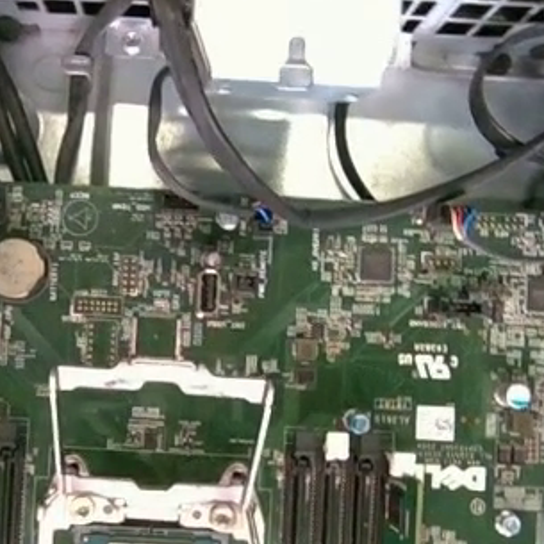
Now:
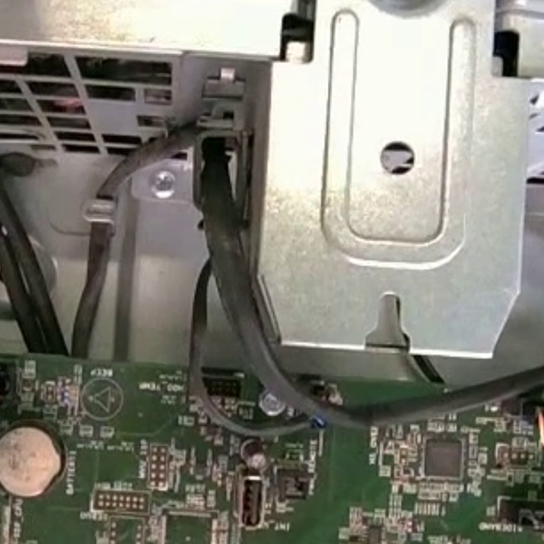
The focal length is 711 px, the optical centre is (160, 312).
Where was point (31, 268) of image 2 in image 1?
[18, 114]
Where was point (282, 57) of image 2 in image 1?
out of view
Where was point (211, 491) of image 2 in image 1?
[175, 295]
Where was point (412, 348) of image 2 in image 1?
[316, 79]
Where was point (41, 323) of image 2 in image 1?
[28, 163]
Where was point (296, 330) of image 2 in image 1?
[224, 65]
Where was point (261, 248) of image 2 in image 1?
out of view
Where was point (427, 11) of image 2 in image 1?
out of view
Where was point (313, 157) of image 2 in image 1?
out of view
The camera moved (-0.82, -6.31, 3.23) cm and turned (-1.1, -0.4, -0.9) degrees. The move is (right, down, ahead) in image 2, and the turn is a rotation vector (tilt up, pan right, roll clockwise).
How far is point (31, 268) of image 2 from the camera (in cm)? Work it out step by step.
In image 1: (18, 114)
Lens distortion: small
With the camera's turn undone = (18, 114) rotated by (1.1, 0.4, 0.9) degrees = (26, 97)
Shift in y = 97 - 268 = -171 px
Pixels from centre = 97 - 312 = -215 px
Depth = (focal length · move down - pixels from centre · move ahead) / shift = (711 · (-6.31) - (-215) · 3.23) / (-171) = (-4486.41 - (-694.45)) / (-171) = -3791.96 / (-171) = 22.2 cm
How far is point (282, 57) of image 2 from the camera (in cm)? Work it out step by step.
In image 1: out of view, so can't triangulate
Estimated depth ≈ 13.5 cm
